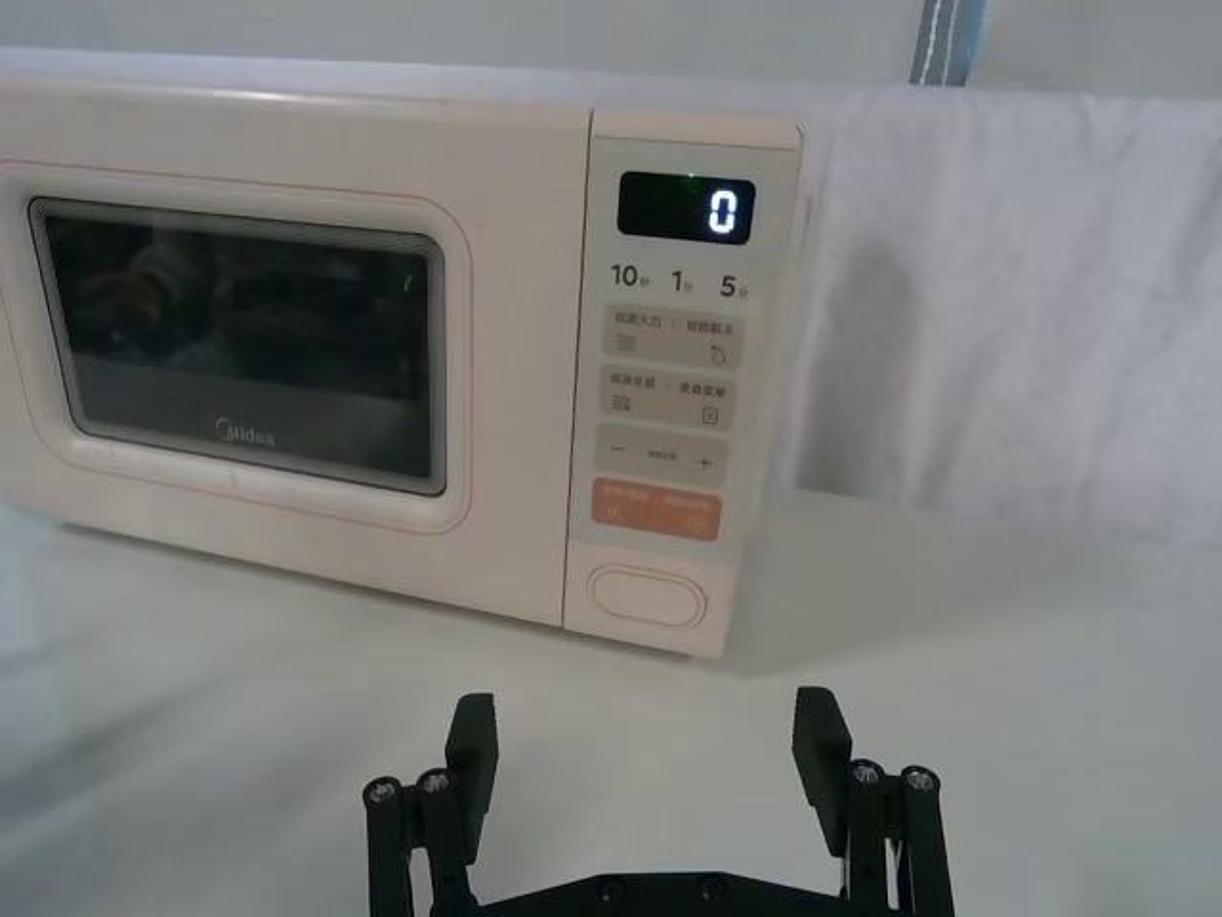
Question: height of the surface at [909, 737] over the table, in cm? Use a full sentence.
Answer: The surface at [909, 737] is 0.0 centimetres above the table.

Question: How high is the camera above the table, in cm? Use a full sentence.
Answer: The lens's height over the table is 24.1 centimetres.

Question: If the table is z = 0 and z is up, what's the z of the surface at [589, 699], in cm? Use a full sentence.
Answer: Relative to the table, the height of the surface at [589, 699] is 0.0 centimetres.

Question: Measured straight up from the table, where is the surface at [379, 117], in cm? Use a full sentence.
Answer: The surface at [379, 117] is 24.1 centimetres above the table.

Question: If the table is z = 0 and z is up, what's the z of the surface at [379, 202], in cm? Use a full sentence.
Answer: Relative to the table, the height of the surface at [379, 202] is 20.7 centimetres.

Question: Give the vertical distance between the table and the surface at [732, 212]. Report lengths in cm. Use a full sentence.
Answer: The surface at [732, 212] is 21.8 centimetres above the table.

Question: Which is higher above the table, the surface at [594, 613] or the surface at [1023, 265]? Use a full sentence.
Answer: The one that's higher is the surface at [1023, 265].

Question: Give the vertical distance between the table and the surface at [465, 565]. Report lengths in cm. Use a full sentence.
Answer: Relative to the table, the height of the surface at [465, 565] is 3.7 centimetres.

